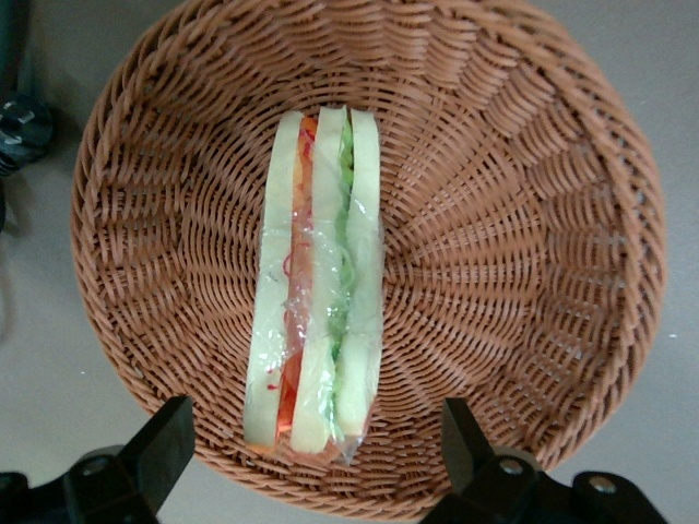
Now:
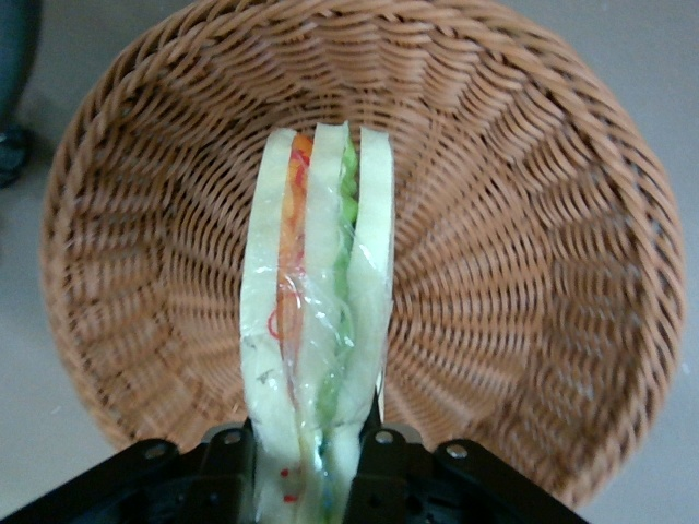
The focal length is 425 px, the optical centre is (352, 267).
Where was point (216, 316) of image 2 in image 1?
[231, 282]
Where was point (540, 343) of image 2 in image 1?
[534, 308]
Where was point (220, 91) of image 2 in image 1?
[234, 69]
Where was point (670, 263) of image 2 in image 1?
[651, 230]
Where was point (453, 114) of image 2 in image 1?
[454, 90]
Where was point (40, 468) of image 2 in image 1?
[71, 425]
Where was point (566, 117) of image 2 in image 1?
[557, 92]
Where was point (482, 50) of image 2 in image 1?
[478, 29]
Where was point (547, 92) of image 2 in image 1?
[539, 69]
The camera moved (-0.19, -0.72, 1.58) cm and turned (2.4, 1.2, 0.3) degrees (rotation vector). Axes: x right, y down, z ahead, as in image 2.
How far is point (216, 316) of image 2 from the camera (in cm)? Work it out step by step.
Same point in image 1: (231, 282)
Lens distortion: small
With the camera's turn undone = (231, 282) rotated by (-2.4, -1.2, -0.3) degrees = (221, 301)
Parallax in y = 301 - 316 = -15 px
Pixels from centre = 301 - 267 = 34 px
Depth = (focal length * move down - pixels from centre * move ahead) / parallax = (425 * (-0.72) - 34 * 1.58) / (-15) = (-306 - 53.72) / (-15) = -359.72 / (-15) = 24.0 cm
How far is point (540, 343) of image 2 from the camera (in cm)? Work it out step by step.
Same point in image 1: (534, 308)
Lens distortion: small
With the camera's turn undone = (534, 308) rotated by (-2.4, -1.2, -0.3) degrees = (525, 325)
Parallax in y = 325 - 343 = -18 px
Pixels from centre = 325 - 267 = 58 px
Depth = (focal length * move down - pixels from centre * move ahead) / parallax = (425 * (-0.72) - 58 * 1.58) / (-18) = (-306 - 91.64) / (-18) = -397.64 / (-18) = 22.1 cm
